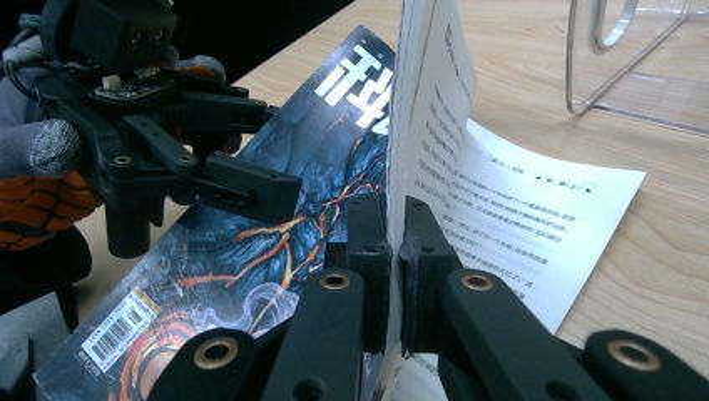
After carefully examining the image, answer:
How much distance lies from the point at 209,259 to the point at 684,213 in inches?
8.76

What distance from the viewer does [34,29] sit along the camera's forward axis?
15.3 cm

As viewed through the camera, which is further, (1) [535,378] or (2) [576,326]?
(2) [576,326]

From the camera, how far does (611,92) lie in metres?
0.224

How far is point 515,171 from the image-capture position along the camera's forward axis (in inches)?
8.17

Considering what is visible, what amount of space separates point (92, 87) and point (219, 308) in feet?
0.409

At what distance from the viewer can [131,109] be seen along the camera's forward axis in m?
0.175

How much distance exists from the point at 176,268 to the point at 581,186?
212mm

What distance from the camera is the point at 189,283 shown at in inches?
7.14

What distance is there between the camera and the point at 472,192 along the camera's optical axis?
0.675 ft

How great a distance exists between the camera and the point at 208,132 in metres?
0.212

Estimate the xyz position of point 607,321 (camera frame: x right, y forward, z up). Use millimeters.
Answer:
(101, 143, -48)

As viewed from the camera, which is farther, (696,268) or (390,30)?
(390,30)

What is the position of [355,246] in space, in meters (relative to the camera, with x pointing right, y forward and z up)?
(0.000, 0.081, -0.010)

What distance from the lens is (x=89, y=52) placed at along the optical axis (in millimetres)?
170

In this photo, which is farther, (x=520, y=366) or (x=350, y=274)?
(x=350, y=274)

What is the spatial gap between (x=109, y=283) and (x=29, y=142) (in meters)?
0.162
